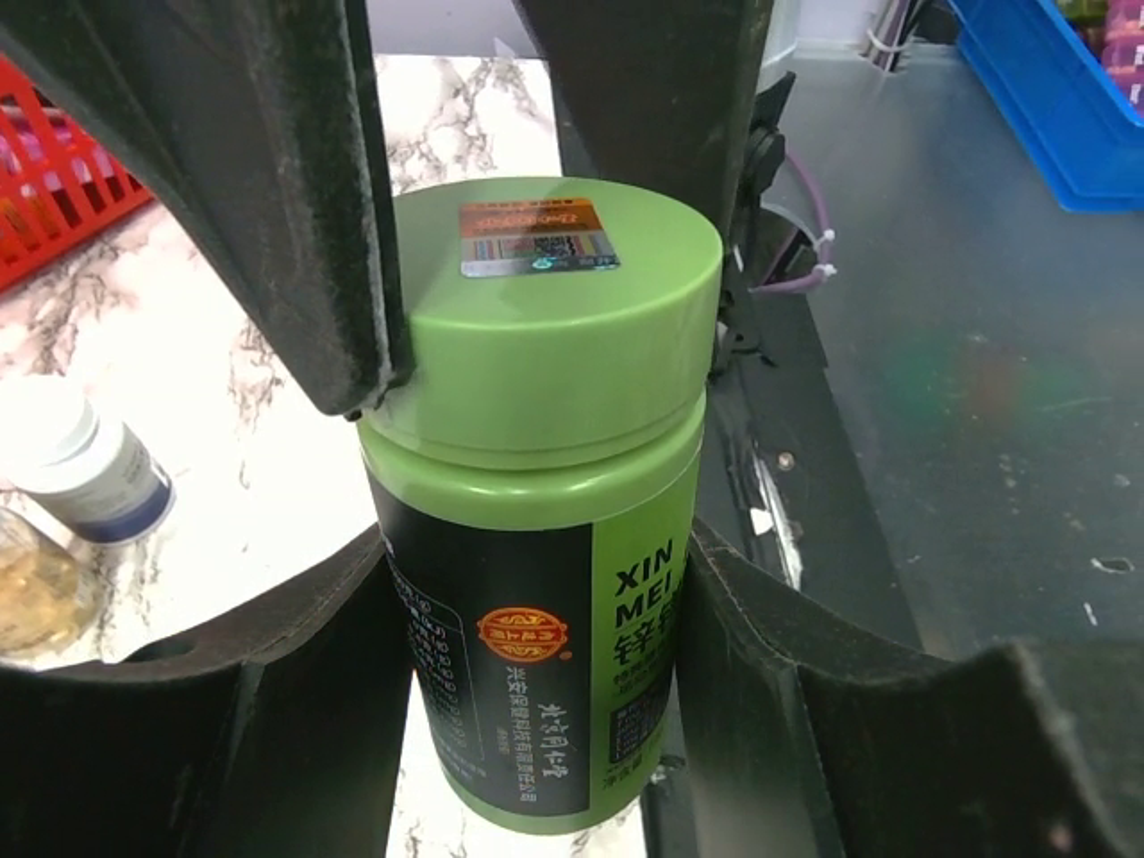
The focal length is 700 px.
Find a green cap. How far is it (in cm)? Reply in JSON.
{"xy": [562, 295], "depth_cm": 7.2}
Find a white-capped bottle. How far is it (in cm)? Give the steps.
Position in the image: (74, 456)
Edge pixels: (39, 503), (110, 415)
Span in pixels = √((110 − 39)² + (503 − 415)²) = 113 px
Physical span ≈ 4.9 cm
Distance = focal length × physical span ÷ span in pixels = 700 × 4.9 ÷ 113 = 30.4 cm
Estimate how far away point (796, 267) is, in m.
0.513
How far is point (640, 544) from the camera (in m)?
0.091
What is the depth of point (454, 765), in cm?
12.5
